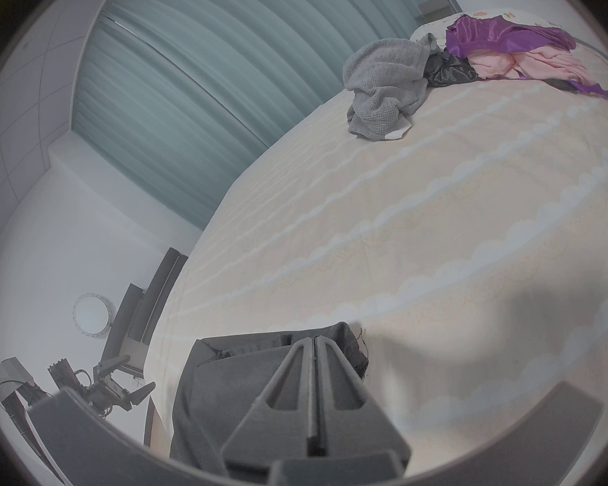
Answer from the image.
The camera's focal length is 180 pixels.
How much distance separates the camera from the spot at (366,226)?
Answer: Roughly 0.168 m.
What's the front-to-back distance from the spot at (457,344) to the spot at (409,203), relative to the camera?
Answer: Roughly 0.075 m.
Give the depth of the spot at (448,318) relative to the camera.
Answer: Roughly 0.082 m.
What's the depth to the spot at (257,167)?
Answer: Roughly 0.939 m.
